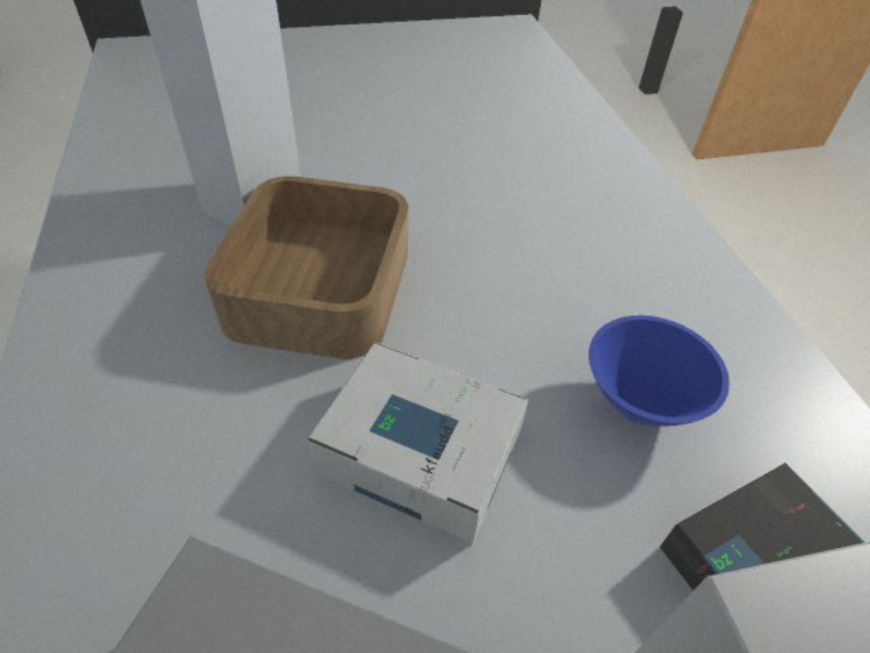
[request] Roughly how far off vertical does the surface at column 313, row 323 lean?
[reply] approx. 0 degrees
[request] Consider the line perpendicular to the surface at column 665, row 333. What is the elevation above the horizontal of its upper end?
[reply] approx. 27 degrees
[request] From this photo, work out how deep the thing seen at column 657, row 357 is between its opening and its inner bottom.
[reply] approx. 0.040 m
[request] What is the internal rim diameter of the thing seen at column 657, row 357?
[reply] approx. 0.078 m
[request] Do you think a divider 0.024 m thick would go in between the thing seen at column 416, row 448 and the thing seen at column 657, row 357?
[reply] yes
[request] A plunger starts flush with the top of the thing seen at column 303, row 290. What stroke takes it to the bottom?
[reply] approx. 0.041 m
